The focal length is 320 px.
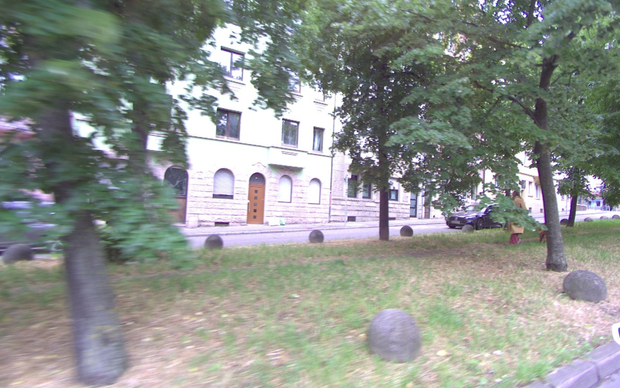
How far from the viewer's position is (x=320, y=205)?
2109cm

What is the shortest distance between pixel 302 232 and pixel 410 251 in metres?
8.16

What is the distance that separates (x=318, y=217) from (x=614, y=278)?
53.6 ft

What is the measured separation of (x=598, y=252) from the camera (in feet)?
25.4

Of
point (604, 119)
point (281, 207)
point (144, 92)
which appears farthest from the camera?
point (281, 207)

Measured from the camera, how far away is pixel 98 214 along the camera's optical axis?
2.55 meters

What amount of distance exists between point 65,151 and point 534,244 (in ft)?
35.3

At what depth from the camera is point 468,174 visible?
10806 mm

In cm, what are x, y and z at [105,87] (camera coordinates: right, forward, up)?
(-143, 230, 72)

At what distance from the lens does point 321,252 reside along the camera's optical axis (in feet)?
25.4

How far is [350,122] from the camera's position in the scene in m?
8.43

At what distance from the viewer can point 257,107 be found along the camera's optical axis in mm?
4235

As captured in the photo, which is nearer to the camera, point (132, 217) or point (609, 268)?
point (132, 217)

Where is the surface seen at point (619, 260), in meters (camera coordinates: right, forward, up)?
(7.01, 7.25, -1.44)

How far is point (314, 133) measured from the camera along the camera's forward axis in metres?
21.5

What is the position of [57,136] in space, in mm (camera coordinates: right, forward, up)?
(-1860, 2422, 409)

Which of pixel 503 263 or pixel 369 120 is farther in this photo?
pixel 369 120

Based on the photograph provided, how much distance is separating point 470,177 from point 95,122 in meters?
11.3

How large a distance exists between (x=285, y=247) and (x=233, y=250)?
4.37 ft

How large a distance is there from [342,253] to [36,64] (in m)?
6.47

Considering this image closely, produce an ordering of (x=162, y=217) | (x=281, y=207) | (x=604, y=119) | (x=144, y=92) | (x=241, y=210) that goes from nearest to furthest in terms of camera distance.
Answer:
(x=162, y=217), (x=144, y=92), (x=604, y=119), (x=241, y=210), (x=281, y=207)

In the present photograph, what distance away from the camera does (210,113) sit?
3898 mm

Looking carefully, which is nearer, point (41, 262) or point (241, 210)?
point (41, 262)
